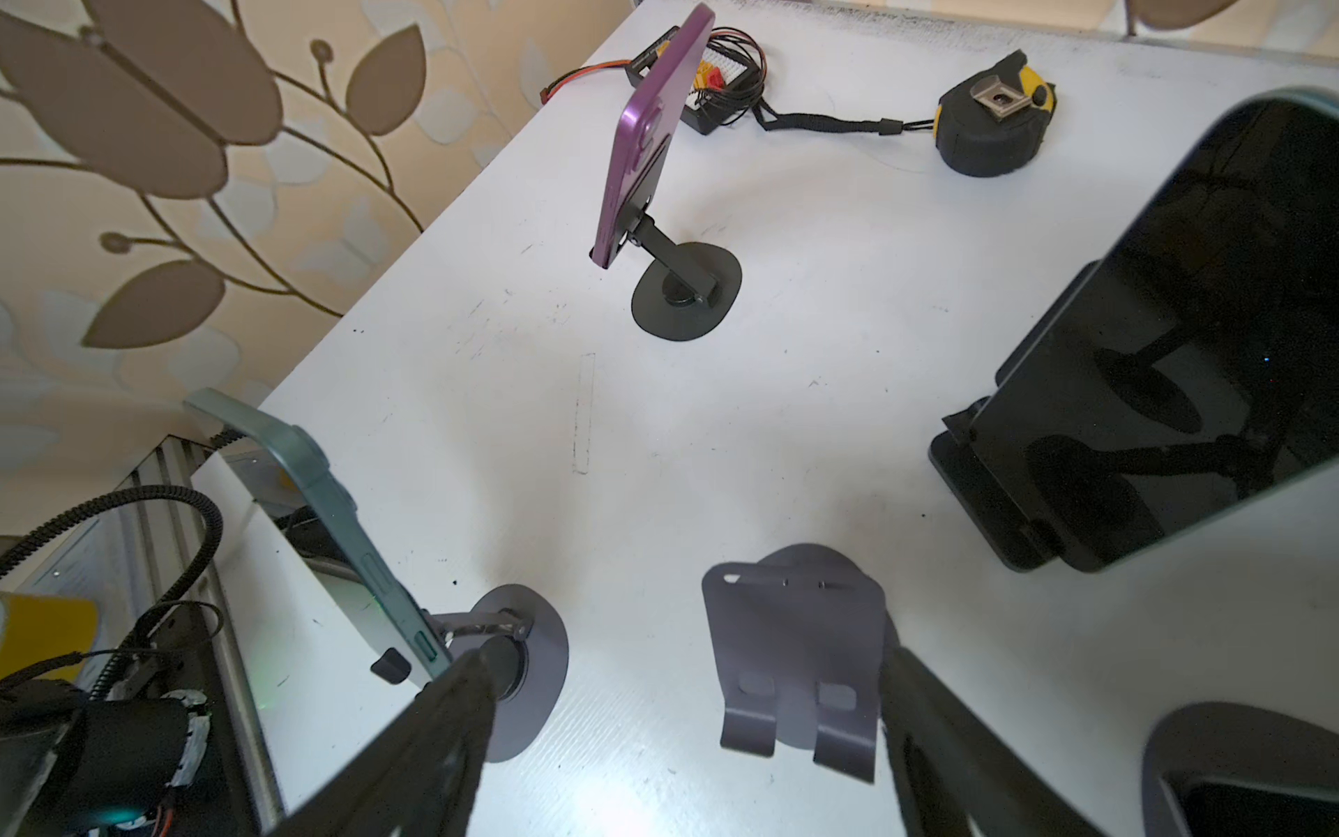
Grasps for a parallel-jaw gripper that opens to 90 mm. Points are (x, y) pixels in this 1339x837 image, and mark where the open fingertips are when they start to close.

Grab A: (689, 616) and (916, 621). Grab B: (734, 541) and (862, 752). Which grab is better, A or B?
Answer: A

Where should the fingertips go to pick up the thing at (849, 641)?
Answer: [[691, 611], [908, 666]]

